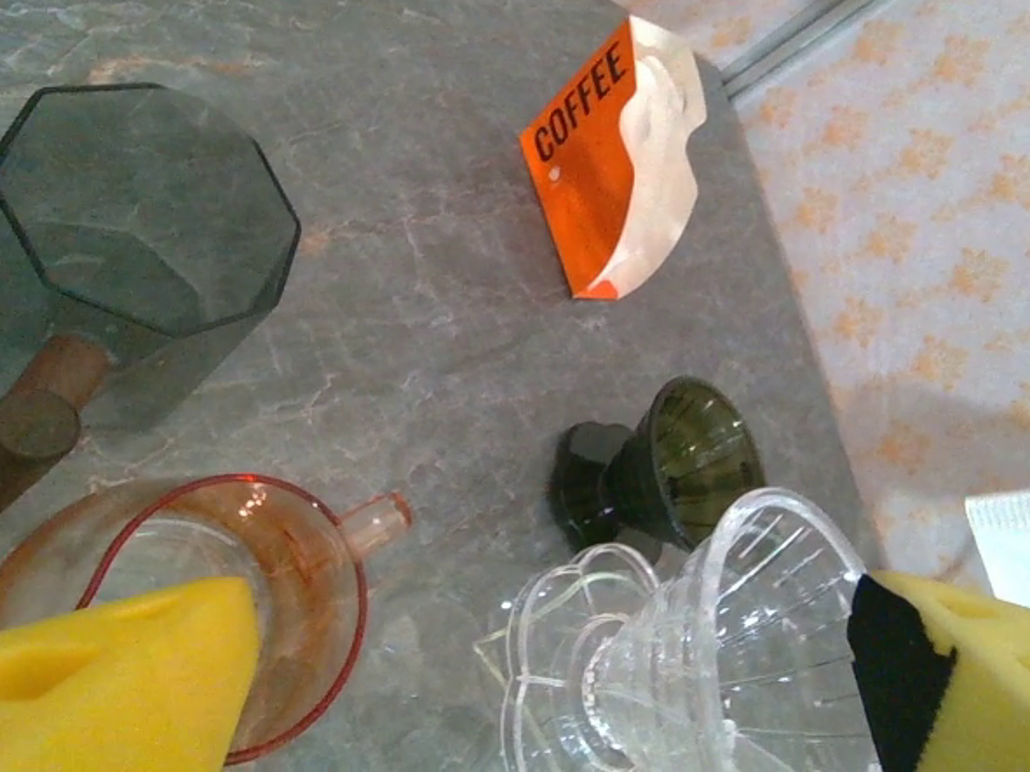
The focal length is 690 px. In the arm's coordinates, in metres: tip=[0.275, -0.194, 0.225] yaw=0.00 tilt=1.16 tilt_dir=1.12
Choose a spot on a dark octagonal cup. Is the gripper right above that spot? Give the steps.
Dark octagonal cup: pixel (152, 232)
Spot straight below the gripper: (111, 685)
Offset right in the picture ≈ -0.045 m, after correcting for the viewing angle (in raw pixels, the point is right of the landing spot)
Offset up in the picture ≈ 0.110 m
Picture right, in the arm's axes = (cos(yaw), sin(yaw)) = (cos(0.00), sin(0.00)) = (1.000, 0.000)
Picture up, in the arm's axes = (-sin(yaw), cos(yaw)) = (0.000, 1.000)
Move = offset right · picture right + offset up · picture up = -0.045 · (1.000, 0.000) + 0.110 · (0.000, 1.000) = (-0.045, 0.110) m
New position = tip + move = (0.275, -0.194) + (-0.045, 0.110) = (0.230, -0.084) m
Distance to move = √((-0.045)² + 0.110²) = 0.119 m
Lined up (within 0.02 m)? 0.119 ≥ 0.02, so no
